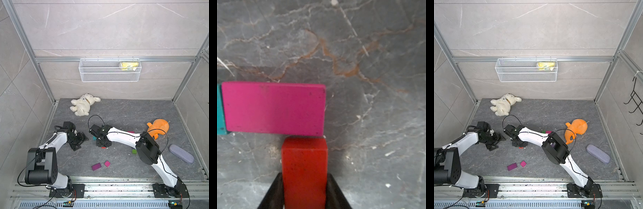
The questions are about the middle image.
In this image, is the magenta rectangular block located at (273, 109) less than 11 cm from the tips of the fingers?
yes

